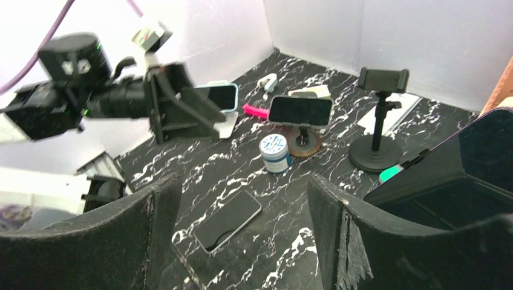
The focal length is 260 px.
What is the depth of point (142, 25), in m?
0.34
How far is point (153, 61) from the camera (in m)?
0.36
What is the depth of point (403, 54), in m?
0.68
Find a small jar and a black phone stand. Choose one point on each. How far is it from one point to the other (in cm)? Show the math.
Small jar: pixel (273, 146), depth ≈ 59.1 cm
Black phone stand: pixel (374, 150), depth ≈ 58.3 cm
Gap across the image ≈ 22.7 cm
Depth gap = 59.1 − 58.3 = 0.8 cm
Straight-line distance = √(gap across the image² + depth gap²) = √(22.7² + 0.8²) = 22.7 cm
